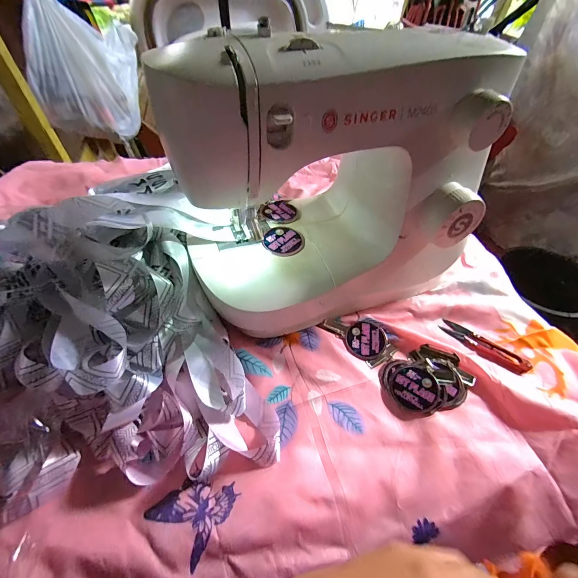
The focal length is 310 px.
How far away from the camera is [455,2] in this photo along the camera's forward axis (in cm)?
131.6

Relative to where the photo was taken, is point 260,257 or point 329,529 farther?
point 260,257

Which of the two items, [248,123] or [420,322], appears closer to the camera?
[248,123]

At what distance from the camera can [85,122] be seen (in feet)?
3.350

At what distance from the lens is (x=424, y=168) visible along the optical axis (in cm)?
31.5

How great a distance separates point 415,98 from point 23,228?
370 millimetres

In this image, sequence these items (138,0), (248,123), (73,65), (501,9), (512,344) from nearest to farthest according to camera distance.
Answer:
(248,123) < (512,344) < (73,65) < (138,0) < (501,9)

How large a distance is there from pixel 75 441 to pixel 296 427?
207 millimetres

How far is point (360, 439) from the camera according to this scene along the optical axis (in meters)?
0.312

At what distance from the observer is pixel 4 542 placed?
0.244 meters

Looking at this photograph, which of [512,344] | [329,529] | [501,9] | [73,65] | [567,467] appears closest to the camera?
[329,529]

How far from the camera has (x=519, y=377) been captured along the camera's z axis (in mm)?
358

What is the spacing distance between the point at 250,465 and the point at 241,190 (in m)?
0.257

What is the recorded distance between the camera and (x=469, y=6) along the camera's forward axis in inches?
50.84

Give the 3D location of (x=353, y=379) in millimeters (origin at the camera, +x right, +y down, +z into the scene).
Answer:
(74, 103, 354)

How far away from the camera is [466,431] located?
312 mm

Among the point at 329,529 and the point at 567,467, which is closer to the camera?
the point at 329,529

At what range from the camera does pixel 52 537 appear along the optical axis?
249 mm

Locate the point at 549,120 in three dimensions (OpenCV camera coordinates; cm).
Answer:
(95.5, -61.6, 113.9)

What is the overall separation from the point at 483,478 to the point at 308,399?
175 millimetres

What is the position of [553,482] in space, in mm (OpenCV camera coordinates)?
(249, 182, 292)

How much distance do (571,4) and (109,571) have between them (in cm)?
169.8

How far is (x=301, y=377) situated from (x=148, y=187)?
29.8cm
